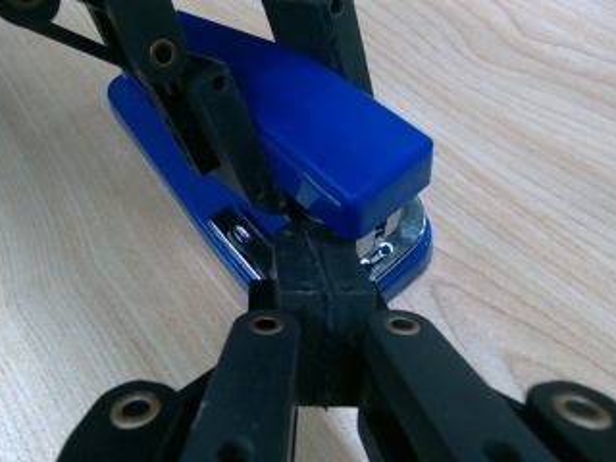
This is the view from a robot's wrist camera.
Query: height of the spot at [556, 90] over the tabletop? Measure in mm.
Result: Around 0 millimetres.
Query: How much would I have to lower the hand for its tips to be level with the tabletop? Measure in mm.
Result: Around 20 millimetres.
